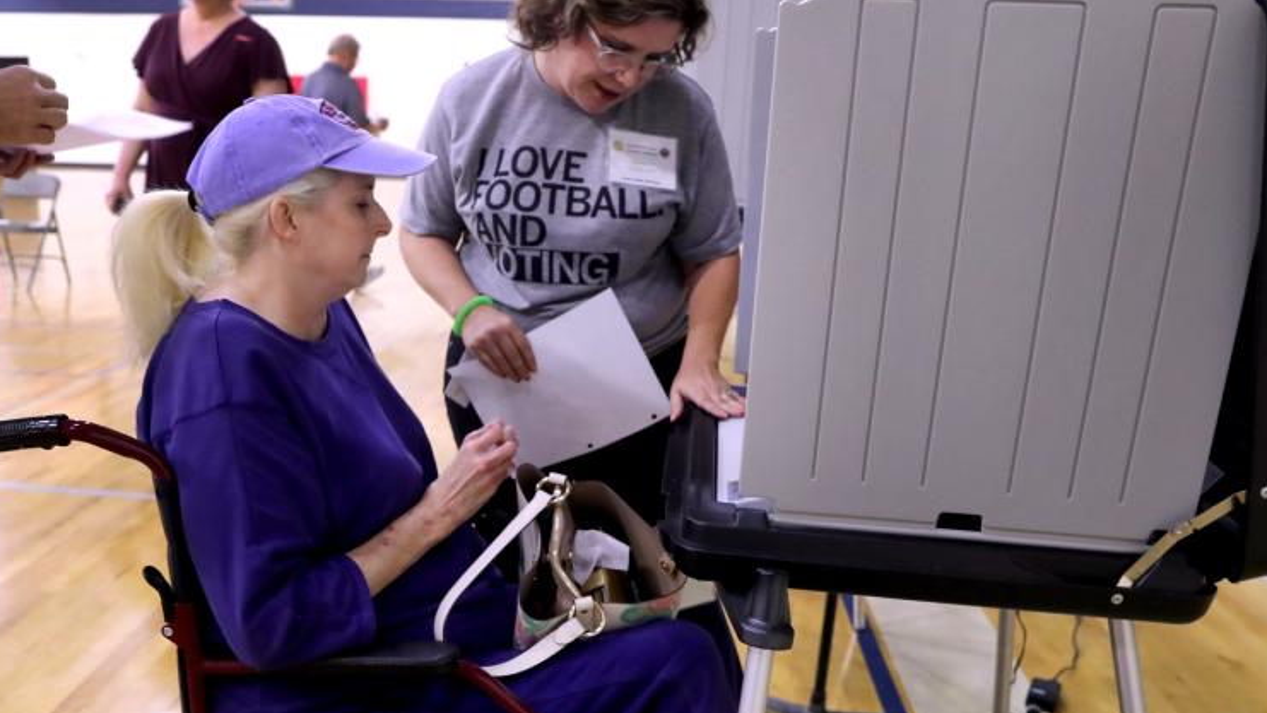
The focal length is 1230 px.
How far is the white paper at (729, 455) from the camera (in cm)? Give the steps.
Opposite edges: (731, 418), (727, 503)
True span ≈ 8.6 cm
Apparent span = sqrt((731 - 727)^2 + (503 - 418)^2) = 85 px
Depth = focal length * true span / apparent span = 1230 * 8.6 / 85 = 124.4 cm
